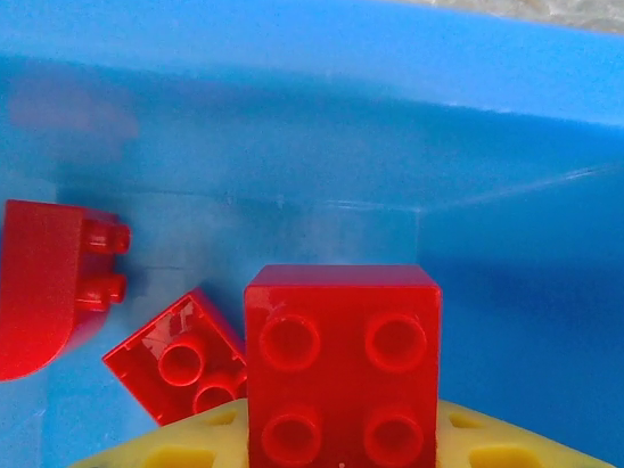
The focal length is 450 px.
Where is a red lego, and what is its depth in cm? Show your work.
Position in the image: (343, 341)
Endpoints: (248, 398), (436, 398)
Size in pixels = 436 - 248 = 188 px
Real size ≈ 2.8 cm
Distance from the camera = focal length × real size / size in pixels = 450 × 2.8 / 188 = 6.7 cm
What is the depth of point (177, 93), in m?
0.064
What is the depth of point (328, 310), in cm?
6.4
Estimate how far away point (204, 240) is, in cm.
15.3
